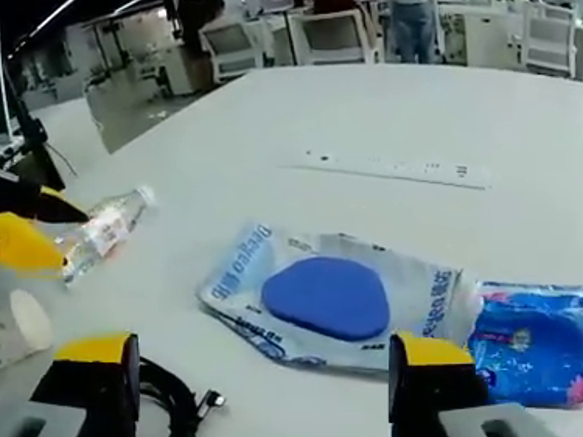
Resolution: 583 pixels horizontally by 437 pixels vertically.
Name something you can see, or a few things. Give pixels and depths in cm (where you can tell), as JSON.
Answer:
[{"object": "bottle", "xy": [103, 232], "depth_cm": 35.1}, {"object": "bag", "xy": [325, 294], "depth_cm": 26.7}, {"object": "cable", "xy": [162, 411]}, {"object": "paper cup", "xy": [19, 327], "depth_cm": 21.7}]

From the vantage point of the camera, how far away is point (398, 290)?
0.863 feet

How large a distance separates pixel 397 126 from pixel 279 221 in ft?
0.932

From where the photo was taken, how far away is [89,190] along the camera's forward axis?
1.784ft

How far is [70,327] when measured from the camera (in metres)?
0.281

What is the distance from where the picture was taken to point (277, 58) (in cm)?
336.6

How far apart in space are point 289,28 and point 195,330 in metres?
3.612

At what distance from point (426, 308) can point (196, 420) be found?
189 mm

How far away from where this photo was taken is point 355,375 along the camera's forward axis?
0.215 meters

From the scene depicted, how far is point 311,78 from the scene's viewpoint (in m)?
0.846

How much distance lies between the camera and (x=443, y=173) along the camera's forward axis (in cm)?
38.9

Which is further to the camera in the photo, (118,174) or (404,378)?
(118,174)

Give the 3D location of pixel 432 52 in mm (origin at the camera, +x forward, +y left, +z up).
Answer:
(2298, -1219, 1340)

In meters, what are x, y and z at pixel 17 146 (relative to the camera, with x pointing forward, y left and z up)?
(0.438, 0.501, 0.123)

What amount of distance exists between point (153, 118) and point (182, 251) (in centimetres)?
369.0

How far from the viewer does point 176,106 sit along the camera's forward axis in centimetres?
368.3

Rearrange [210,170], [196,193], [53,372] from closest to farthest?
1. [53,372]
2. [196,193]
3. [210,170]

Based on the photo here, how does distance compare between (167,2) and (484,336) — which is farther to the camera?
(167,2)
